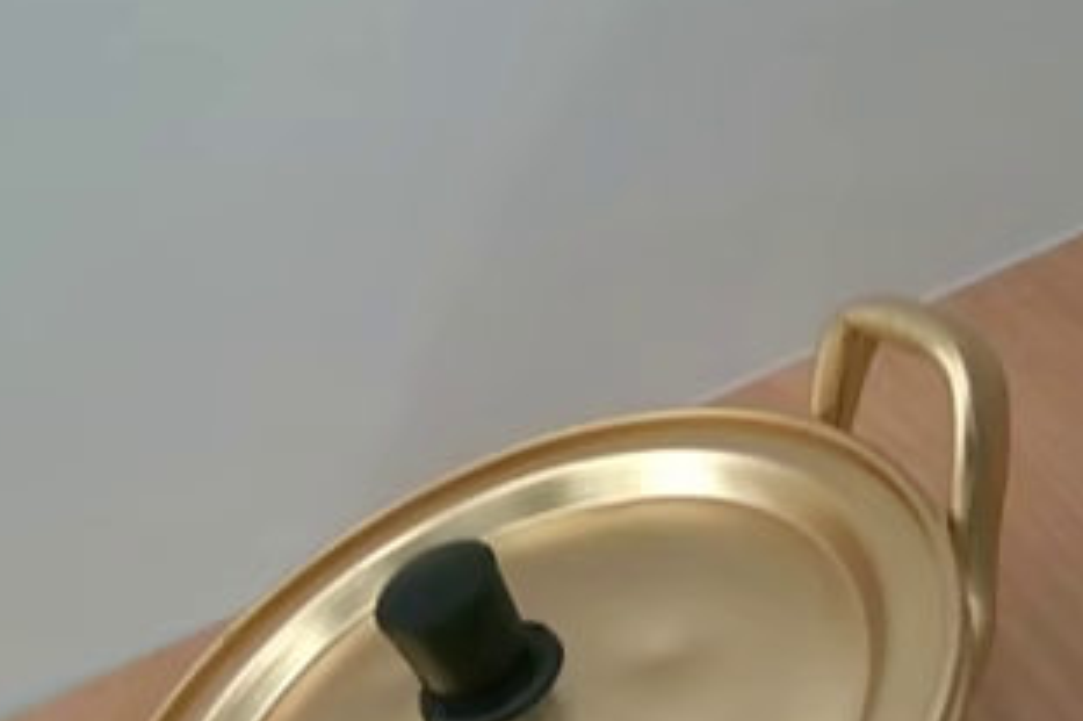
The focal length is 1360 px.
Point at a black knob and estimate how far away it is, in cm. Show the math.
Location: (482, 663)
Edges: (427, 551), (511, 719)
Apparent size = sqrt((511 - 427)**2 + (719 - 551)**2) = 188 px
Physical size ~ 3.2 cm
Distance from the camera = focal length * physical size / apparent size = 1360 * 3.2 / 188 = 23.1 cm
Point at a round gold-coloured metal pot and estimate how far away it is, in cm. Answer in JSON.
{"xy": [774, 614], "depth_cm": 23.5}
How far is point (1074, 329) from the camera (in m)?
0.389
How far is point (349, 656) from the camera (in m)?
0.284
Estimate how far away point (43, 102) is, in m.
0.365
